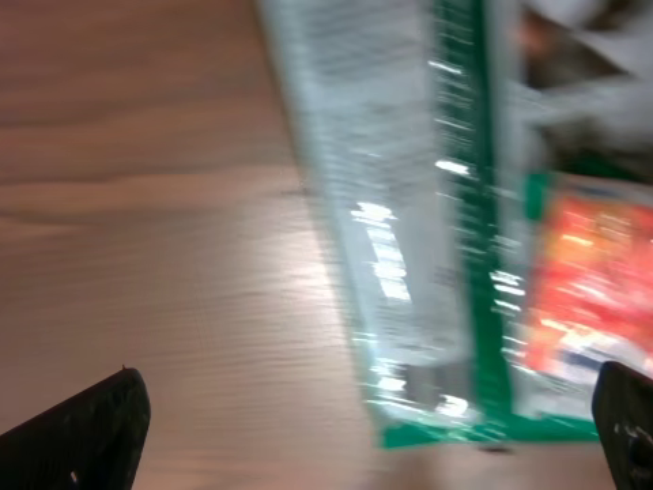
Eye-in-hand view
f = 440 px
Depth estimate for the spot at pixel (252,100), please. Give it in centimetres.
17.2 cm.

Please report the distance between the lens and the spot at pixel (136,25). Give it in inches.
6.6 in.

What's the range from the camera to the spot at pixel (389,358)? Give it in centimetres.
20.3 cm.

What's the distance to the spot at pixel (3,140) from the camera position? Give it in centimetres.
20.1 cm.

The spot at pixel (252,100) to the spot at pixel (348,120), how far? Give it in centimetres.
4.1 cm.

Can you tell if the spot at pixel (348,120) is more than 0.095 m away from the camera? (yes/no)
Yes.

